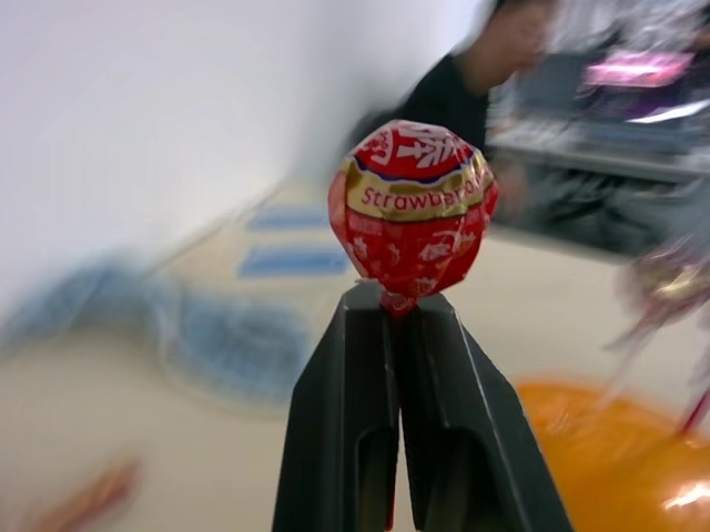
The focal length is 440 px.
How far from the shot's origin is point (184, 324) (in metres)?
0.478

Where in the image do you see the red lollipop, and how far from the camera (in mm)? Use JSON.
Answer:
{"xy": [412, 211], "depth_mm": 69}

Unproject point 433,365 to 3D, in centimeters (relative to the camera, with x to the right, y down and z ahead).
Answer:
(1.2, 1.5, 6.6)

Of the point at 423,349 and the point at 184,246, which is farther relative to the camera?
the point at 184,246

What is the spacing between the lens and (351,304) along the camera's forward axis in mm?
78

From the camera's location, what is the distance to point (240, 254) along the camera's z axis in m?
0.669

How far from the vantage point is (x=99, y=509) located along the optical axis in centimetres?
33.0

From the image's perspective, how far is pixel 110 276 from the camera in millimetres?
524

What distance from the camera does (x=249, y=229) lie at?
2.424 feet

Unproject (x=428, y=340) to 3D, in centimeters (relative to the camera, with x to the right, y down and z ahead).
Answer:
(1.2, 1.2, 7.0)

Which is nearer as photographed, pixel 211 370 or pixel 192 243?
pixel 211 370

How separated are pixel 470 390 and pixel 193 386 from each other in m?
0.418

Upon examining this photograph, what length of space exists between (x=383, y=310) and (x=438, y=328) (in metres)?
0.010

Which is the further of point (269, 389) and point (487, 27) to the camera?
point (487, 27)

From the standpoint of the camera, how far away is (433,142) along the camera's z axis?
0.234 feet

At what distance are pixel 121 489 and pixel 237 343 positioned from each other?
0.545ft

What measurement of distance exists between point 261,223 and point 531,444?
728 mm

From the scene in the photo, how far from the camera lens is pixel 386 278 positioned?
74mm
